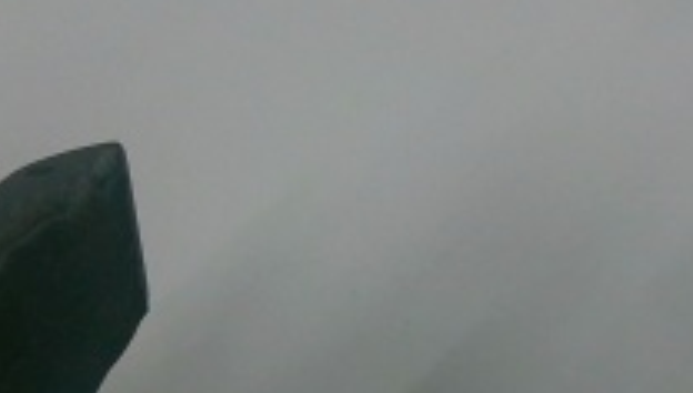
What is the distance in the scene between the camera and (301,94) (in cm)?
17.8

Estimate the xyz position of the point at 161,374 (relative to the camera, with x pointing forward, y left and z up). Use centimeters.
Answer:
(14.2, 3.5, -3.4)

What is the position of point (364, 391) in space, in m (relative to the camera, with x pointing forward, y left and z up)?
(0.131, -0.004, -0.035)

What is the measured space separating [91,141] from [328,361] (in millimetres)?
86

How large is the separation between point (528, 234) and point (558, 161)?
0.065 feet

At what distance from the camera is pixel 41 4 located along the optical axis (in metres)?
0.218

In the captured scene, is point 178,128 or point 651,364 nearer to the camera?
point 651,364

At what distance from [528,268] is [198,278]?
6.7 cm

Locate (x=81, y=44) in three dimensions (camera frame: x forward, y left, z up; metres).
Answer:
(0.204, 0.071, 0.041)

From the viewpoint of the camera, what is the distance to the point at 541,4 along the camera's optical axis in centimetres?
18.1

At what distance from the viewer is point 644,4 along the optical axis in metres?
0.174

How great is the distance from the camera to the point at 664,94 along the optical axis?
15.7cm

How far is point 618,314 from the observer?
13.0 centimetres

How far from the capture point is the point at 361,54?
0.182 meters

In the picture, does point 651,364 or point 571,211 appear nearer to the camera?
point 651,364

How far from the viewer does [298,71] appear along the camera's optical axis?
183 millimetres

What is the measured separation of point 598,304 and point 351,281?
0.048m

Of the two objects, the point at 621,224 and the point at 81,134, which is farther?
the point at 81,134

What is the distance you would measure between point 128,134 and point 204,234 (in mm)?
38

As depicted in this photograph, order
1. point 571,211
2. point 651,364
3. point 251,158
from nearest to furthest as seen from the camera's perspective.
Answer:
point 651,364 < point 571,211 < point 251,158

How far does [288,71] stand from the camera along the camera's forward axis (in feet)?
0.601

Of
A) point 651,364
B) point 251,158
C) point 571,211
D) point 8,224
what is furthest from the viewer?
point 251,158

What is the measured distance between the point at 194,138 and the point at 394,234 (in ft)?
0.186
